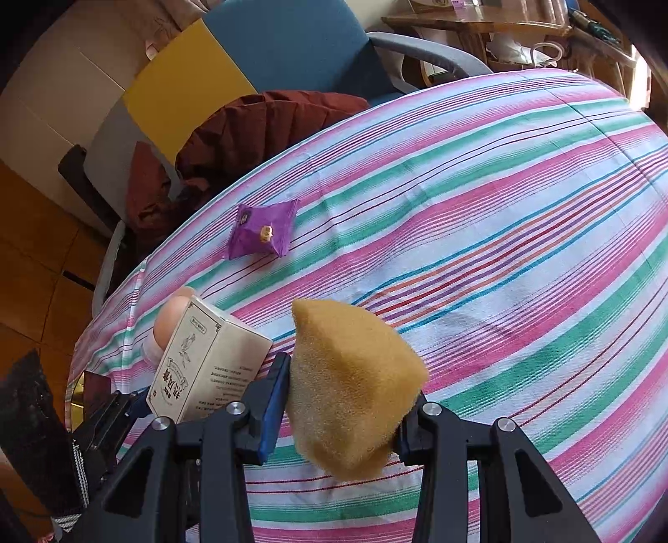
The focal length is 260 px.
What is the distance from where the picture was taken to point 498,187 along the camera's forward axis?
14.9 cm

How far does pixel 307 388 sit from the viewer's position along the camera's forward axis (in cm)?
8.6

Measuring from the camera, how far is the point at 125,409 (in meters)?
0.138

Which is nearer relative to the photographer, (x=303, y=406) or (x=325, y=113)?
(x=303, y=406)

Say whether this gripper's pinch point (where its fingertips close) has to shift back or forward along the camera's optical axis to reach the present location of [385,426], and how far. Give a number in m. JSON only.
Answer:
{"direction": "back", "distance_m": 0.059}

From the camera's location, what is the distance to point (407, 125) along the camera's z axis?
21.2 cm

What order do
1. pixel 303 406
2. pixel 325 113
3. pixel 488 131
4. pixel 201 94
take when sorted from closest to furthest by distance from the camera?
pixel 303 406 → pixel 488 131 → pixel 325 113 → pixel 201 94

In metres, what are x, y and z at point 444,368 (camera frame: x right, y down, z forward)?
(0.061, 0.042, 0.127)

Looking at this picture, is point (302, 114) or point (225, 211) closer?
point (225, 211)

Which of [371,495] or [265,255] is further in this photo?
[265,255]

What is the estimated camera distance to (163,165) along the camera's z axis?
0.661 m

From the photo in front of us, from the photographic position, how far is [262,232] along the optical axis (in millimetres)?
194

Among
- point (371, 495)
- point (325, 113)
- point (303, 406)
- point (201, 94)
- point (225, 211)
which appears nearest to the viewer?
point (303, 406)

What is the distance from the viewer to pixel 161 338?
0.623 feet

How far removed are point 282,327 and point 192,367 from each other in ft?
0.233

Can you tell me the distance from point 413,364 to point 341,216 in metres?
0.151

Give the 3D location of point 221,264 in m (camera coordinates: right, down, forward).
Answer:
(-0.112, -0.028, 0.244)

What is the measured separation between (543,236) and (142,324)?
0.436m

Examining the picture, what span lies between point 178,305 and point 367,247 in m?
0.165

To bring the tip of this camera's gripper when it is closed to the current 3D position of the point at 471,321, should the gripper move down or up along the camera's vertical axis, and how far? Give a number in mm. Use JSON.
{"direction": "up", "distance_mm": 20}

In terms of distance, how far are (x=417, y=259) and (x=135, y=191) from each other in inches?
32.83

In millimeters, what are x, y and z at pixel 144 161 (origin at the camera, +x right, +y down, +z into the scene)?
(-610, -426, 586)

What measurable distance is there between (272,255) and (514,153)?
23.2 centimetres

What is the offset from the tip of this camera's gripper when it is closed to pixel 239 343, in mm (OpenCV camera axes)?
(-59, -4, 23)

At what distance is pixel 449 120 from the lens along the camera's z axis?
0.634 feet

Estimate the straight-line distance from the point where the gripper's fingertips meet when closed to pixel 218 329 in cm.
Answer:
7.1

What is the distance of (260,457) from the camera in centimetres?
6.1
